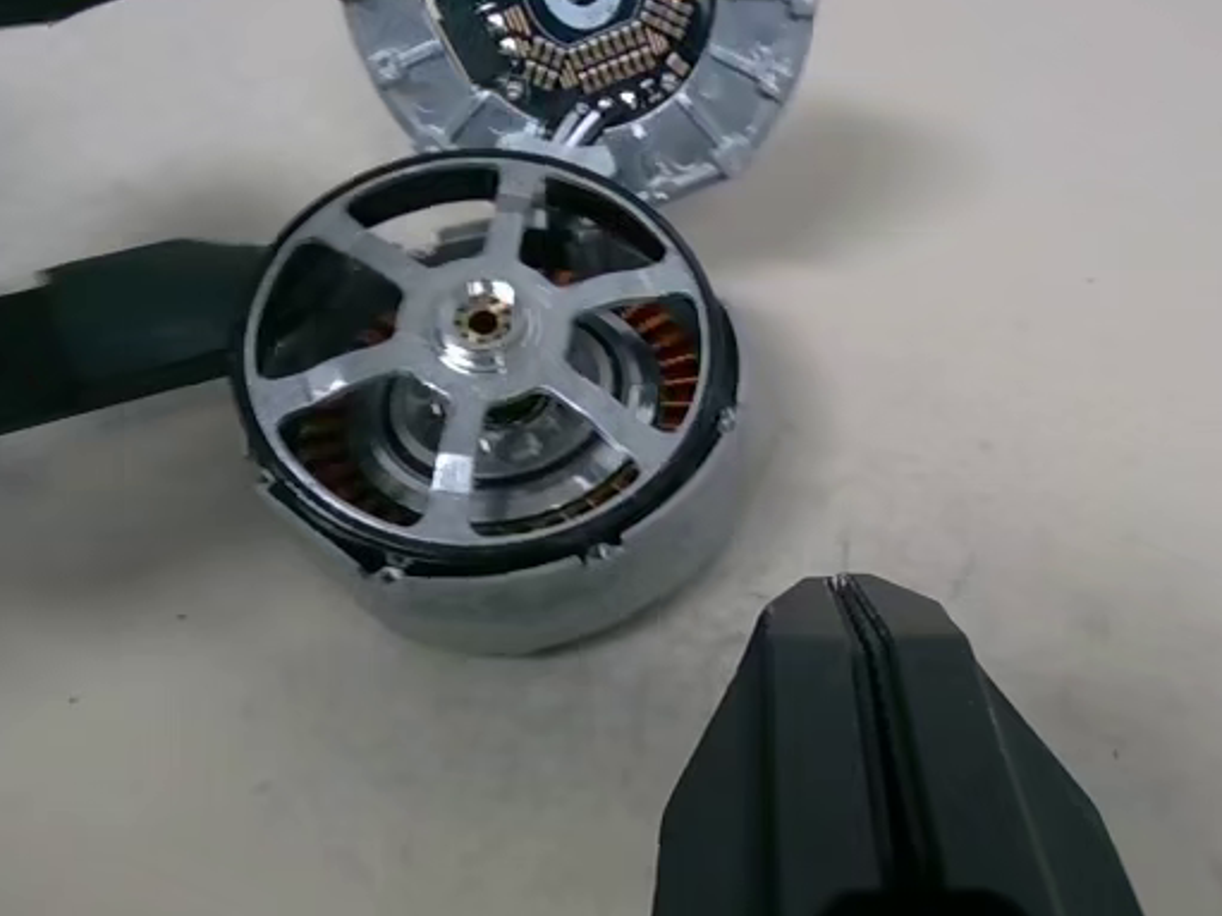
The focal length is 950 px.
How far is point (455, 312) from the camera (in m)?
0.169
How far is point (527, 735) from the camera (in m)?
0.166
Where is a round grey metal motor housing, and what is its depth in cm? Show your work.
Pixel: (627, 46)
Edges: (367, 64), (802, 64)
Apparent span = 802 - 367 = 435 px
Actual span ≈ 8.7 cm
Depth = focal length × actual span / apparent span = 950 × 8.7 / 435 = 19.0 cm
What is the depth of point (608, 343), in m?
0.178
